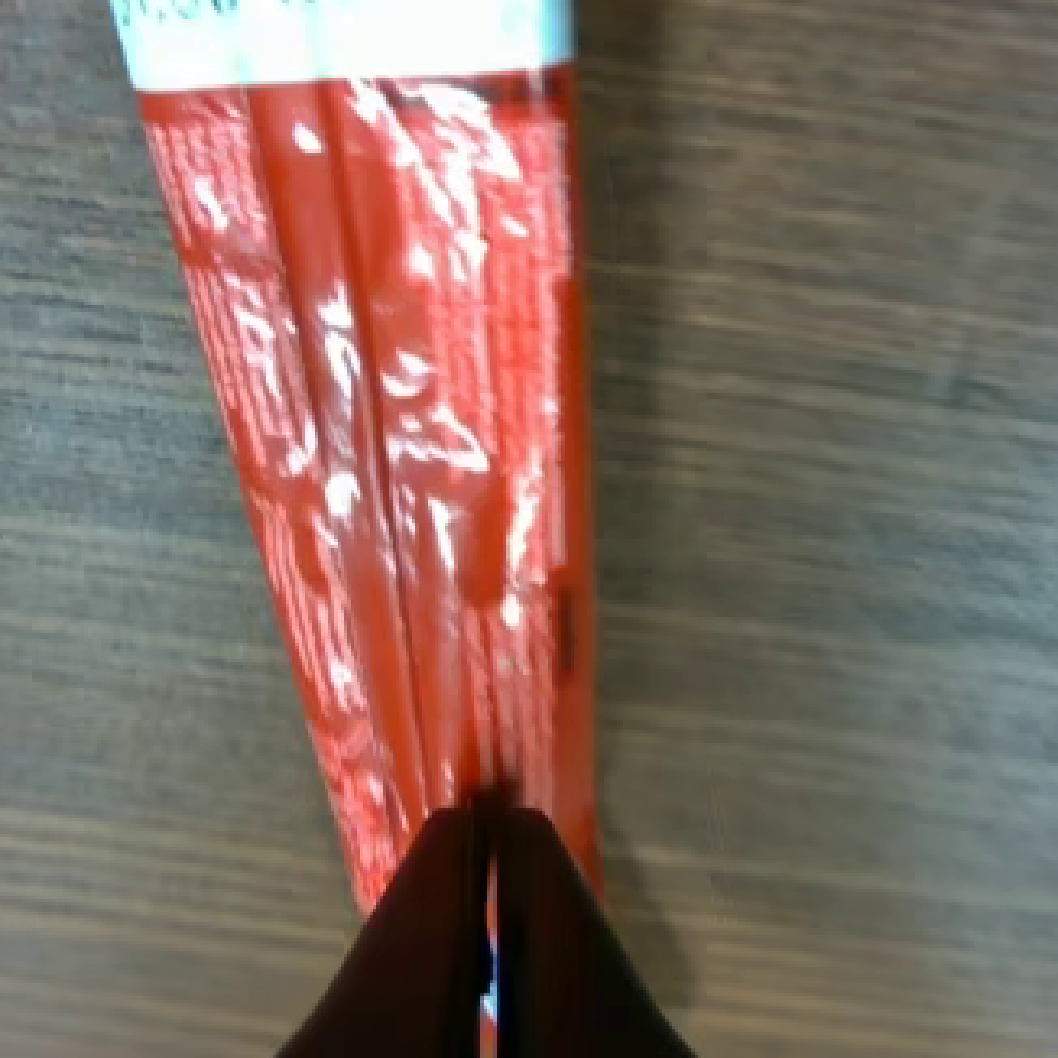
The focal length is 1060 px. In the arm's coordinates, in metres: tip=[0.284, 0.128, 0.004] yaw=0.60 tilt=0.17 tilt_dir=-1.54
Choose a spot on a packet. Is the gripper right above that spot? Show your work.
Packet: at (345, 17)
Going straight down, the gripper lands at: (505, 714)
Error right in the picture ≈ -0.010 m
Error up in the picture ≈ 0.069 m
Picture right, in the arm's axes = (cos(yaw), sin(yaw)) = (cos(0.60), sin(0.60)) = (0.825, 0.565)
Picture up, in the arm's axes = (-sin(yaw), cos(yaw)) = (-0.565, 0.825)
Move = error right · picture right + error up · picture up = -0.010 · (0.825, 0.565) + 0.069 · (-0.565, 0.825) = (-0.047, 0.051) m
Goal = tip + move = (0.284, 0.128) + (-0.047, 0.051) = (0.237, 0.179) m
Distance to move = √((-0.047)² + 0.051²) = 0.069 m
Lined up (within 0.02 m)? 0.069 ≥ 0.02, so no
